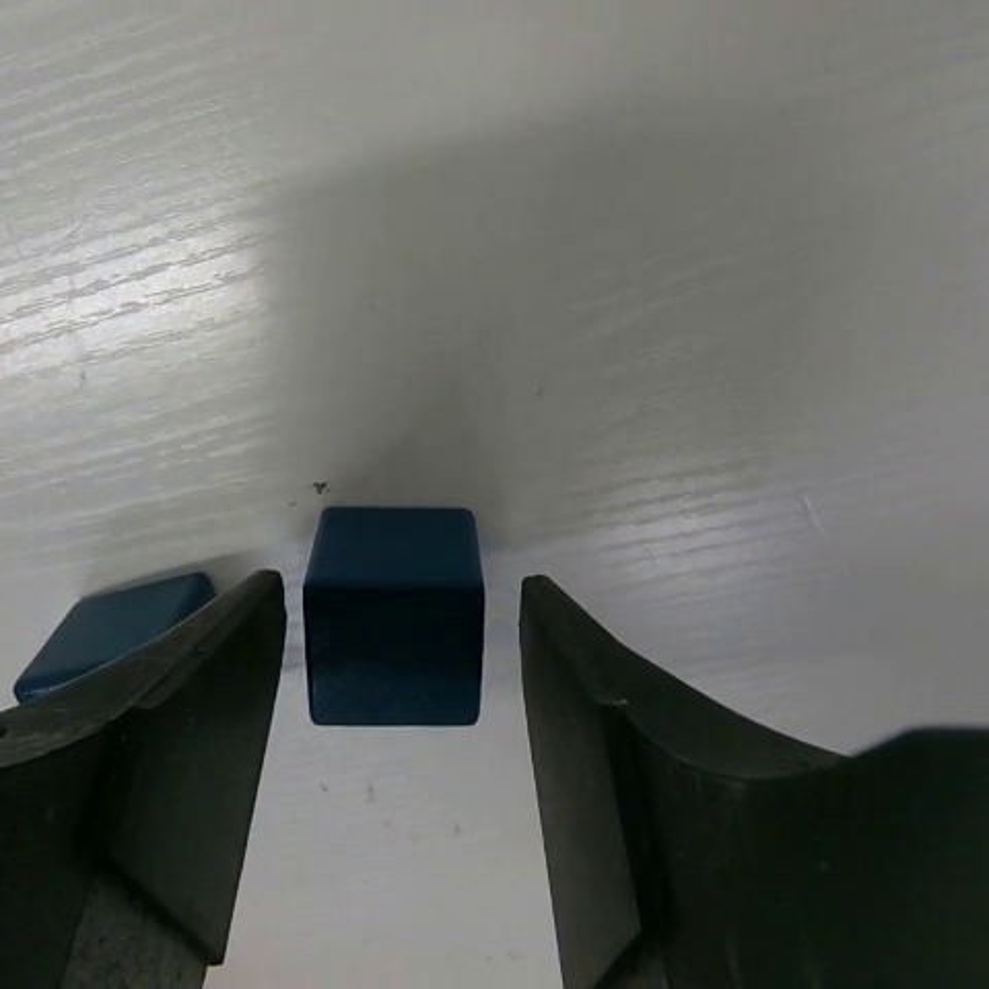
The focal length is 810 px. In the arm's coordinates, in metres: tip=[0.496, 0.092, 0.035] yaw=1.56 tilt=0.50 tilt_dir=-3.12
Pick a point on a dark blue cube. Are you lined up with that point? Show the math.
Dark blue cube: at (396, 588)
Where the gripper would land: (398, 592)
Gap right in the picture ≈ 0.000 m
Gap up in the picture ≈ 0.009 m
Picture right, in the arm's axes = (cos(yaw), sin(yaw)) = (cos(1.56), sin(1.56)) = (0.011, 1.000)
Picture up, in the arm's axes = (-sin(yaw), cos(yaw)) = (-1.000, 0.011)
Move = gap right × picture right + gap up × picture up = 0.000 × (0.011, 1.000) + 0.009 × (-1.000, 0.011) = (-0.009, 0.000) m
Goal = tip + move = (0.496, 0.092) + (-0.009, 0.000) = (0.487, 0.092) m
Distance to move = √((-0.009)² + 0.000²) = 0.009 m
Lined up (within 0.02 m)? 0.009 < 0.02, so yes
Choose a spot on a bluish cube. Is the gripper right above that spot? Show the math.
Bluish cube: at (116, 623)
Where the gripper would land: (398, 592)
Gap right in the picture ≈ -0.053 m
Gap up in the picture ≈ -0.006 m
Picture right, in the arm's axes = (cos(yaw), sin(yaw)) = (cos(1.56), sin(1.56)) = (0.011, 1.000)
Picture up, in the arm's axes = (-sin(yaw), cos(yaw)) = (-1.000, 0.011)
Move = gap right × picture right + gap up × picture up = -0.053 × (0.011, 1.000) + (-0.006) × (-1.000, 0.011) = (0.005, -0.053) m
Goal = tip + move = (0.496, 0.092) + (0.005, -0.053) = (0.501, 0.039) m
Distance to move = √(0.005² + (-0.053)²) = 0.053 m
Lined up (within 0.02 m)? 0.053 ≥ 0.02, so no
